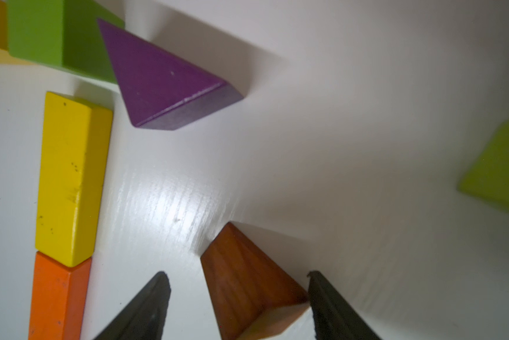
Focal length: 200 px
The real-world length of the yellow bar near [78, 122] comes to approximately 9.2 centimetres.
The distance from the camera to the yellow bar near [78, 122] is 10.1 centimetres.
The brown block near [259, 300] is at a depth of 8.1 centimetres.
